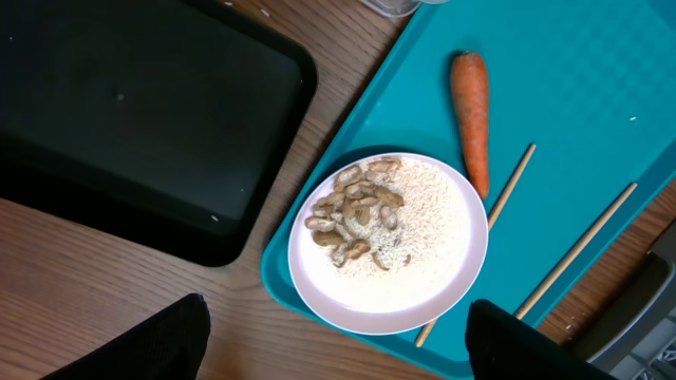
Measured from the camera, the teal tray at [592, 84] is 12 in away.
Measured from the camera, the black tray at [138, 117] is 11 in away.
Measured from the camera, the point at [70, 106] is 10 in away.
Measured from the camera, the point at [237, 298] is 13 in away.
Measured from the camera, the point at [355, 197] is 12 in away.
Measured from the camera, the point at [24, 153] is 11 in away.
